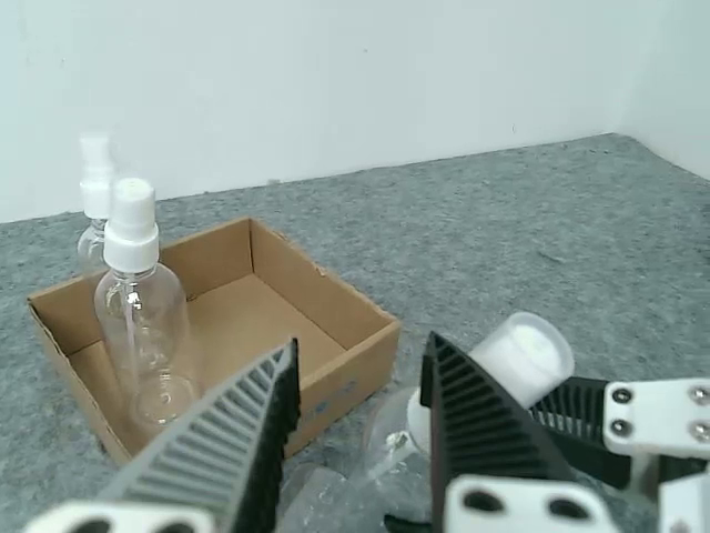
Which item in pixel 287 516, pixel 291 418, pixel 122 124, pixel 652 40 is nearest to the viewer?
pixel 291 418

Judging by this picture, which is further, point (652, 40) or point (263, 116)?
point (652, 40)

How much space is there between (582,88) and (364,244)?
0.46 m

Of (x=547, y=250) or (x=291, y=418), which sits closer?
(x=291, y=418)

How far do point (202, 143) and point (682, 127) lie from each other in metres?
0.61

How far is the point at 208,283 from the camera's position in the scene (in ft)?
1.21

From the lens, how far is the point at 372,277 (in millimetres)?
394

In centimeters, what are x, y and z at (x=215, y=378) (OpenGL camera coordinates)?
(-8.4, -6.6, -30.7)

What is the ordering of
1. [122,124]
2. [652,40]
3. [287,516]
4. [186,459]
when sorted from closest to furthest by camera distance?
[186,459]
[287,516]
[122,124]
[652,40]

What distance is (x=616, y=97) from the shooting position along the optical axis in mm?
738

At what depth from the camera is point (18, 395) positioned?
289 millimetres

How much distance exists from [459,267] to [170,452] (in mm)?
350

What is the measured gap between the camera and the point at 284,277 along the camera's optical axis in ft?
1.22

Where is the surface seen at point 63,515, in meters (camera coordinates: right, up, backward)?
(-0.041, -0.034, -0.070)

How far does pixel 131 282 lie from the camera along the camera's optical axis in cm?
23.5

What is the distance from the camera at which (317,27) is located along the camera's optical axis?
0.47 metres

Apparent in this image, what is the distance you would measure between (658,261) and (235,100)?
411 millimetres

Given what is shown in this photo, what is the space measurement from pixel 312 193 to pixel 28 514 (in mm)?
338

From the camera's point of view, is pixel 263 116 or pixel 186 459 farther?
pixel 263 116

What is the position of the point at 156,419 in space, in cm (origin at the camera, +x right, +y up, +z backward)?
(-11.0, -8.4, -28.1)

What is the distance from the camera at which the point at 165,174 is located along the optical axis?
481mm

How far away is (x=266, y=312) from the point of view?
1.171 feet

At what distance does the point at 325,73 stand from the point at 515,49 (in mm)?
248
